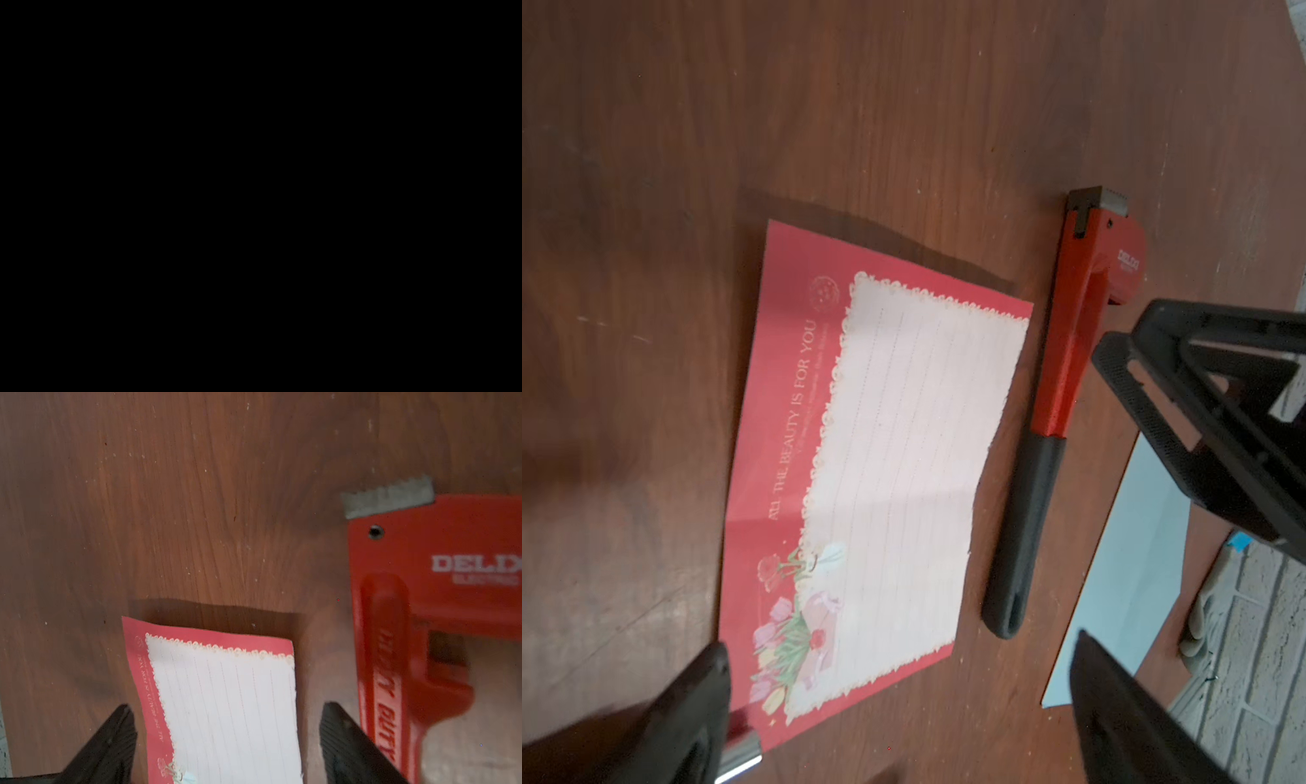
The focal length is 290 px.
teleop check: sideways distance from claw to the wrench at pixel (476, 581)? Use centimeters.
right by 7.0
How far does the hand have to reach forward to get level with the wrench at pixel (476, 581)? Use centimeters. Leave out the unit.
0.5
